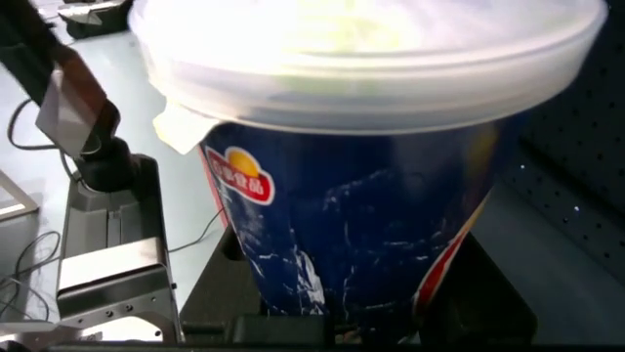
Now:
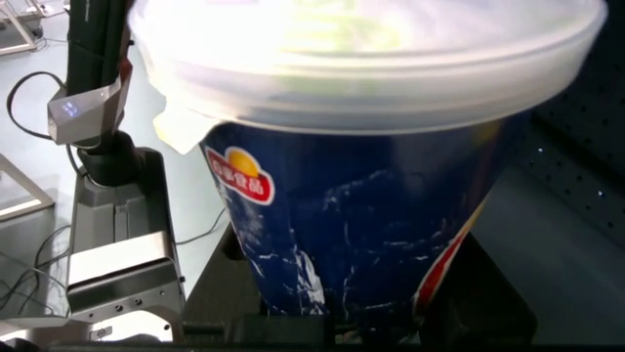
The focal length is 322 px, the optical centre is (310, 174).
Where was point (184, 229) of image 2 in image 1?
[175, 236]
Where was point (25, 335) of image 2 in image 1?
[15, 339]
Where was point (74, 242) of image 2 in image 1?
[66, 246]
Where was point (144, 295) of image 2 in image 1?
[135, 301]
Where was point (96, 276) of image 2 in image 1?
[87, 281]
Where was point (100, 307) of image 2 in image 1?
[89, 313]
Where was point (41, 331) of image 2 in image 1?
[30, 336]
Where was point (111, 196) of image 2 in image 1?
[105, 201]
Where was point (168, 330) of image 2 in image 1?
[159, 336]
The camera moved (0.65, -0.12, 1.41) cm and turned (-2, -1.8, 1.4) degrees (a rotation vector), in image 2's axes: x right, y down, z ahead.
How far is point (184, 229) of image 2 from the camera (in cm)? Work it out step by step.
Same point in image 1: (175, 236)
Lens distortion: small
Without the rotation = (175, 236) rotated by (2, 1.8, -1.4) degrees = (189, 227)
Shift in x = 189 − 184 = 5 px, too small to triangulate
Depth ≈ 138.2 cm
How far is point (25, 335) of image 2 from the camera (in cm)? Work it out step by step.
Same point in image 1: (15, 339)
Lens distortion: small
Without the rotation = (15, 339) rotated by (2, 1.8, -1.4) degrees = (42, 328)
Shift in x = 42 − 25 = 17 px
Pixels from centre = 42 − 310 = -268 px
Depth = (focal length × move right − pixels from centre × move ahead) ÷ shift = (322 × 0.65 − (-268) × 1.41) ÷ 17 = (209.3 − (-377.88)) ÷ 17 = 587.18 ÷ 17 = 34.5 cm
